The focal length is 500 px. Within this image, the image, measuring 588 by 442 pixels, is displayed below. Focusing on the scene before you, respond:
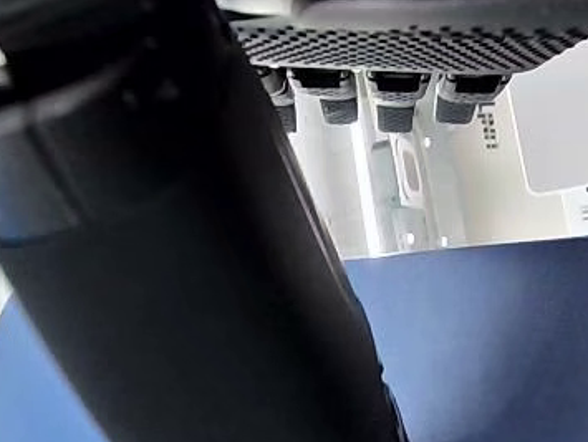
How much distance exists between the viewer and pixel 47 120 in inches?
2.02

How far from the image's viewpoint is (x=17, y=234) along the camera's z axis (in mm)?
57

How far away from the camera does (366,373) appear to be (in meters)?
0.08

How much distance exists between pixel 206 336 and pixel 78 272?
1.6 centimetres

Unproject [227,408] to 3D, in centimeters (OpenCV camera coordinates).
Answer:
(-0.8, 2.4, 6.9)

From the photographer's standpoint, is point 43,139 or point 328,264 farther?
point 328,264

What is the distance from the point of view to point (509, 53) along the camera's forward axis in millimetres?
75

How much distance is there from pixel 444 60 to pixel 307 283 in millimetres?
45

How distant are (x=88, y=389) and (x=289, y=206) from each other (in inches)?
1.33

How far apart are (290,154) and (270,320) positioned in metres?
0.02

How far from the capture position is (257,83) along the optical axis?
0.209 feet

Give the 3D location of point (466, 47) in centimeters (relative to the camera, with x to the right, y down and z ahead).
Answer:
(2.7, -2.7, 7.3)

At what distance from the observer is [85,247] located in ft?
0.19

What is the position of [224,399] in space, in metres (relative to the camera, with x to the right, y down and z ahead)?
(-0.008, 0.023, 0.068)

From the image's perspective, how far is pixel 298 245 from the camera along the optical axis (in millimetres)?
68

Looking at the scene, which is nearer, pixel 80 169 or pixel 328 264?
pixel 80 169

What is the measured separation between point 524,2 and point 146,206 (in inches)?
1.91

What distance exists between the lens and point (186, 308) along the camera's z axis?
6.1 centimetres

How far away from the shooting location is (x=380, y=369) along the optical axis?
8.5cm

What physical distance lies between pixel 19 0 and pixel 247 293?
3.8 centimetres
